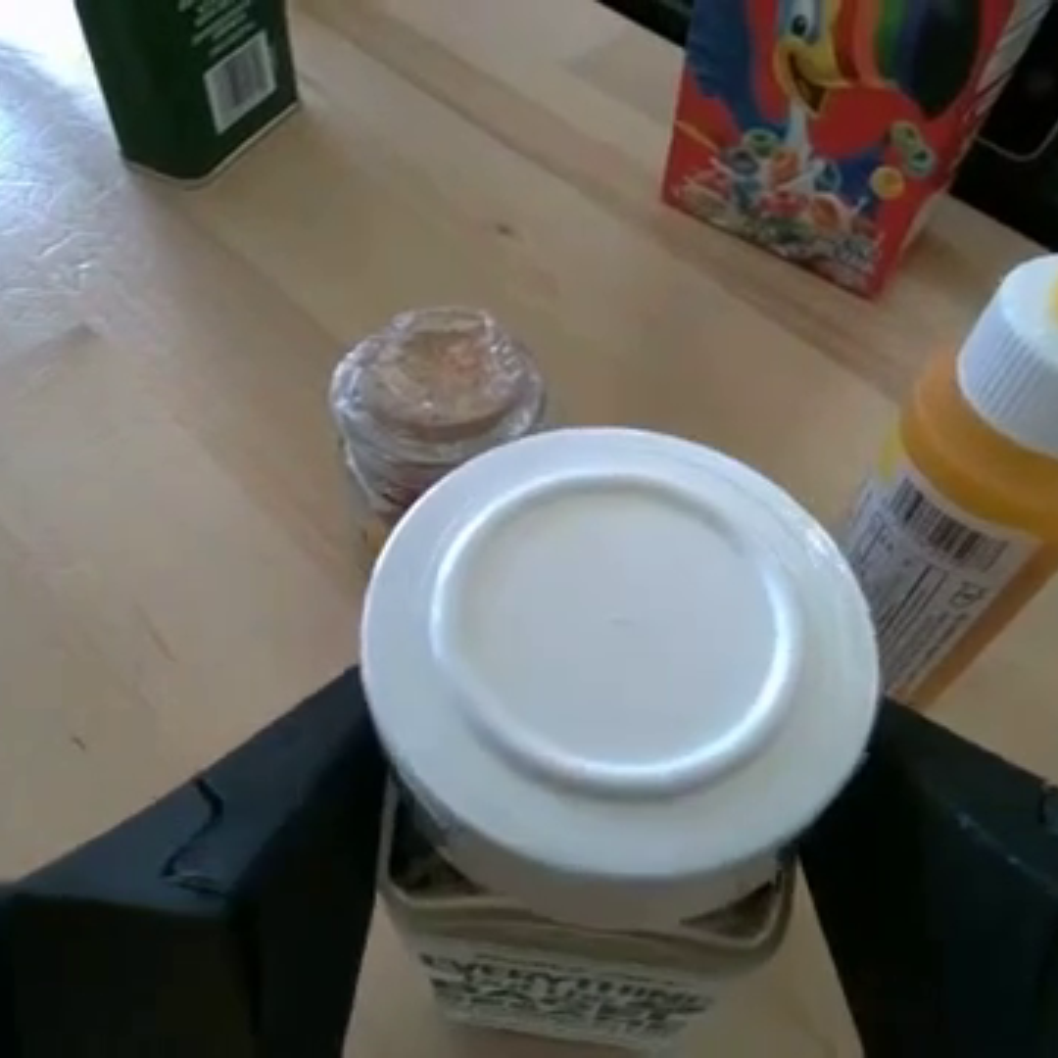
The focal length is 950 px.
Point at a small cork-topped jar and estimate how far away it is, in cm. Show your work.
Pixel: (436, 398)
Endpoints: (343, 465), (510, 335)
Size in the image = √((510 - 343)² + (465 - 335)²) = 212 px
Physical size ≈ 3.9 cm
Depth = focal length × physical size / size in the image = 950 × 3.9 / 212 = 17.5 cm
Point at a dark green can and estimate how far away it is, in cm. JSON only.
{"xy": [195, 72], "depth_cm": 26.7}
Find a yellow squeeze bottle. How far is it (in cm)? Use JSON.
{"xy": [1044, 427], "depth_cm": 12.7}
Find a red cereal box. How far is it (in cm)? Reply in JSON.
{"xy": [856, 119], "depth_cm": 23.5}
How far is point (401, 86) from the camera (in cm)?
32.1
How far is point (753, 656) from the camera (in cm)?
7.8
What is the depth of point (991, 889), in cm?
6.6
